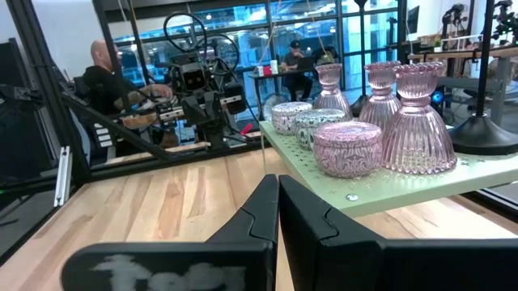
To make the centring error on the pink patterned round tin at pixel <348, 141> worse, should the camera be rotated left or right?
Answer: left
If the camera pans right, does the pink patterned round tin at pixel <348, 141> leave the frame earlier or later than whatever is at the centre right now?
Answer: later
